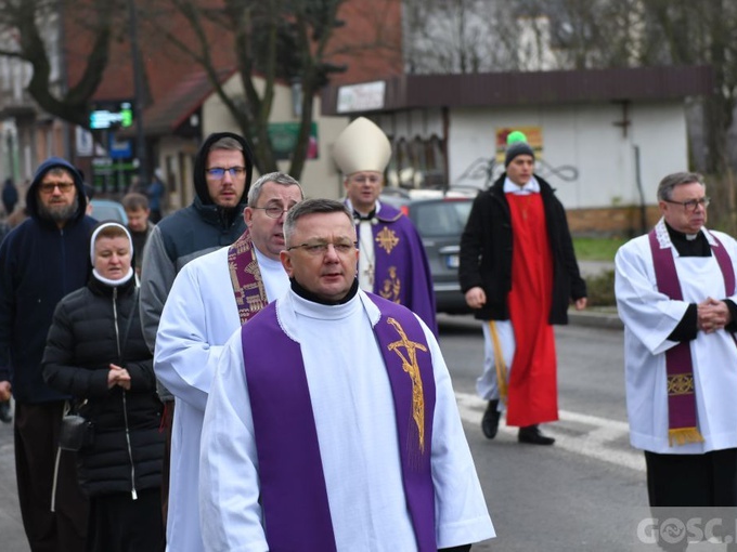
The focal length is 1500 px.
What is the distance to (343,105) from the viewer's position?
35.9 meters

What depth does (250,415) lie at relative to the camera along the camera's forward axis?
400cm

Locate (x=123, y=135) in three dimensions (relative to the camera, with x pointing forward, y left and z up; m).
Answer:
(52.19, 8.55, 4.89)

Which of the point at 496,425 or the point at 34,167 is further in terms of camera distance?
the point at 34,167

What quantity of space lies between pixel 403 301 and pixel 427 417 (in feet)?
13.6

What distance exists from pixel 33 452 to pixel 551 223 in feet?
14.6

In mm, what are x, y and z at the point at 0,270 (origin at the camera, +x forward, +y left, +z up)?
(7304, 1795, 29)

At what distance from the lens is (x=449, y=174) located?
32.3 m

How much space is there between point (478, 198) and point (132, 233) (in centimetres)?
305

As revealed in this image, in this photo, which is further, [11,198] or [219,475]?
[11,198]

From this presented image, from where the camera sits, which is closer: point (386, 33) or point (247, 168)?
point (247, 168)

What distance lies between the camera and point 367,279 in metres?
8.75

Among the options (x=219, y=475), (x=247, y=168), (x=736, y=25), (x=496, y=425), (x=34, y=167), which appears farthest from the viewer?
(x=34, y=167)

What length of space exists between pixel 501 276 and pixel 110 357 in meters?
4.45

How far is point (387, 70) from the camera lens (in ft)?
189

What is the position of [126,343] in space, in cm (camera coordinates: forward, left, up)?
(643, 104, -29)

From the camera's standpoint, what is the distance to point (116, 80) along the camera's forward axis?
59.3m

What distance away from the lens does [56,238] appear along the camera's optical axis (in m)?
7.34

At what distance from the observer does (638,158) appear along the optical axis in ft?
107

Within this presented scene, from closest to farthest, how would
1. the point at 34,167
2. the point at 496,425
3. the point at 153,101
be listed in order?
the point at 496,425, the point at 153,101, the point at 34,167

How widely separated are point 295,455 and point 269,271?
135 cm

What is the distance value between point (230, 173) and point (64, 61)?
52.9 meters

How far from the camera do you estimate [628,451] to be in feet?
31.4
